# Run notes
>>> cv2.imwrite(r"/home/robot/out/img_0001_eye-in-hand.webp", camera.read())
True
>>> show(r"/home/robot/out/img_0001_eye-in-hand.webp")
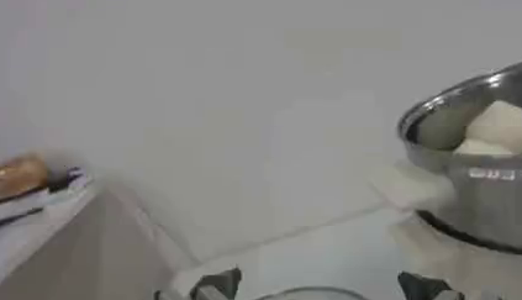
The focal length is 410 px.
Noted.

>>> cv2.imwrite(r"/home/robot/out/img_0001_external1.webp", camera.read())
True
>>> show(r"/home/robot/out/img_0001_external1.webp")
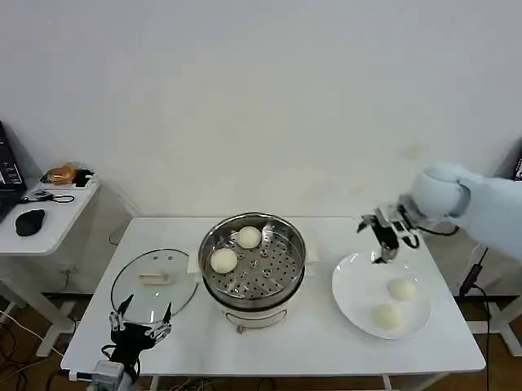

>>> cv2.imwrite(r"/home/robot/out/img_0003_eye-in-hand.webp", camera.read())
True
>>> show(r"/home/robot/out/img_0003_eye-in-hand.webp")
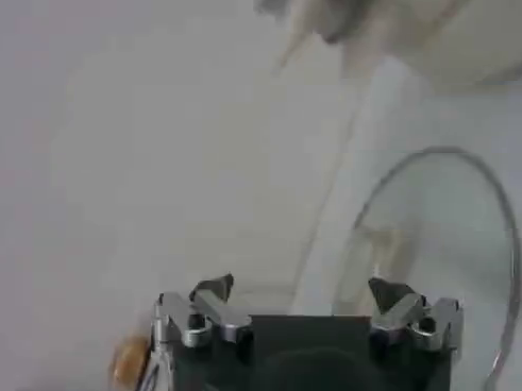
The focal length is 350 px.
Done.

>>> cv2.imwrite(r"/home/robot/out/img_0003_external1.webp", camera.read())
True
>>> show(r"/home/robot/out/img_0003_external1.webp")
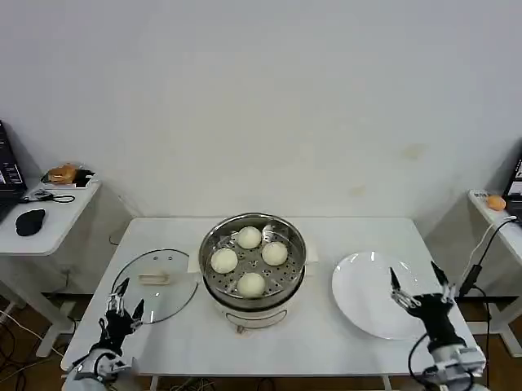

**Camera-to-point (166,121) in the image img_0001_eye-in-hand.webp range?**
Its depth is about 27.8 inches.

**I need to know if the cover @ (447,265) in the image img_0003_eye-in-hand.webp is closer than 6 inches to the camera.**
no

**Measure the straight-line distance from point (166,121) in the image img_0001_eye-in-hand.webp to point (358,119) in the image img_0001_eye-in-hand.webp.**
approx 12.6 inches

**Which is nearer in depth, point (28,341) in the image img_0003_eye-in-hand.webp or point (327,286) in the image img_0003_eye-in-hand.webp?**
Point (327,286) in the image img_0003_eye-in-hand.webp is closer.

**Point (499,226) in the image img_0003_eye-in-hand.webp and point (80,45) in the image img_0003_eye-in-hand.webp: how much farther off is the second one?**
My estimate is 13.1 inches.

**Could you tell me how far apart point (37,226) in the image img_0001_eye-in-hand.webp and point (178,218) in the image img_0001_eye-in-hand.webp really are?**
They're about 8.9 inches apart.

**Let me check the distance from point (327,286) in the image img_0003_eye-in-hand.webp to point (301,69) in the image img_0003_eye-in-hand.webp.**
Roughly 14.6 inches.

